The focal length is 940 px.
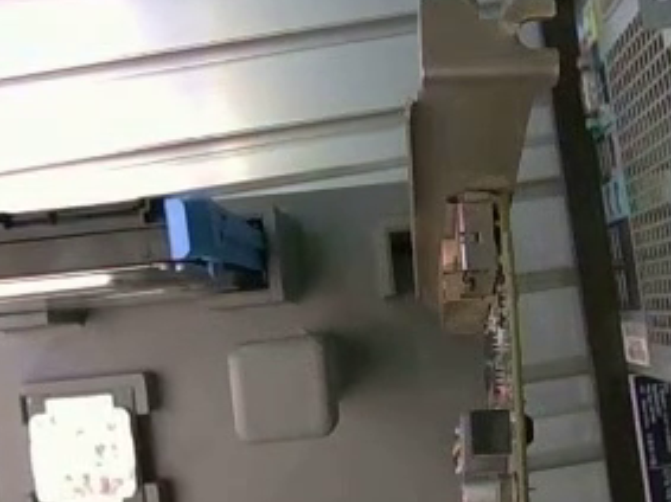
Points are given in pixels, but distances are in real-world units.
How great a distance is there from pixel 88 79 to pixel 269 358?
0.696ft

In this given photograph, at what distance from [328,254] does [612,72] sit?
0.142m

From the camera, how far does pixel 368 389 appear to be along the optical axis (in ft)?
1.337

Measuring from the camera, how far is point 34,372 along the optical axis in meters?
0.417

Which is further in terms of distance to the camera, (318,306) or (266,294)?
(318,306)

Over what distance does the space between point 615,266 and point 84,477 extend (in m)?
0.240

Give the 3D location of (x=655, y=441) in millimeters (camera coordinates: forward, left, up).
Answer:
(383, -137, -81)

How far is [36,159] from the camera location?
0.432 metres

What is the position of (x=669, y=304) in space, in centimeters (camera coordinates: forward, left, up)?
(31.4, -11.6, -1.8)

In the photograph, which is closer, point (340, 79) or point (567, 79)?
point (567, 79)

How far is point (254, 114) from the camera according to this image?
42.4cm

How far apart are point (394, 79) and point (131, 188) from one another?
125mm

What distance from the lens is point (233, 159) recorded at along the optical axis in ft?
1.389

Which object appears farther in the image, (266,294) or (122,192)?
(122,192)

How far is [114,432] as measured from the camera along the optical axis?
0.399 m

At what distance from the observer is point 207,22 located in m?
0.427

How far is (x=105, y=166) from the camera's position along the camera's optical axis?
42.9 cm
